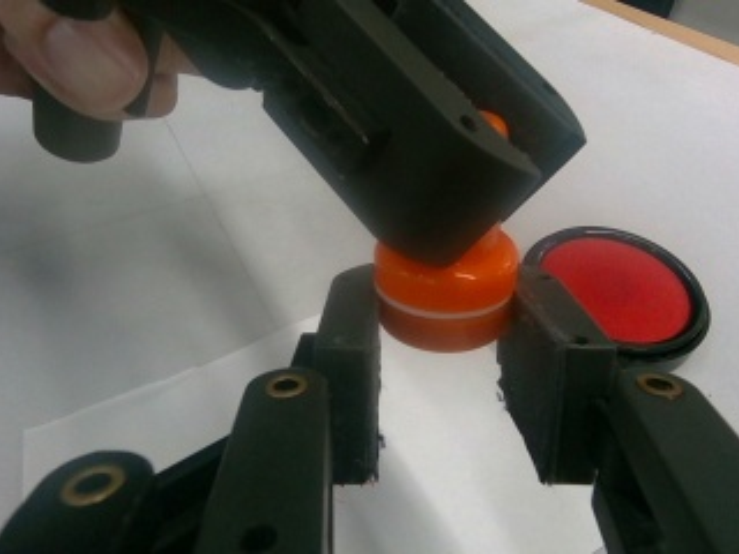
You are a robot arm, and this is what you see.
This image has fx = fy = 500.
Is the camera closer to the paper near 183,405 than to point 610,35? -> yes
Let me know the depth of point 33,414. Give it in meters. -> Estimated at 0.167 m.
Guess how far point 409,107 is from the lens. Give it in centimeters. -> The camera is 8.1 cm from point 409,107.
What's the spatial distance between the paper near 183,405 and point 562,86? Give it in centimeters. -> 30.2 cm
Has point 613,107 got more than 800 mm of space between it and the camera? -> no
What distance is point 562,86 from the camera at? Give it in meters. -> Point 562,86 sits about 0.329 m away.
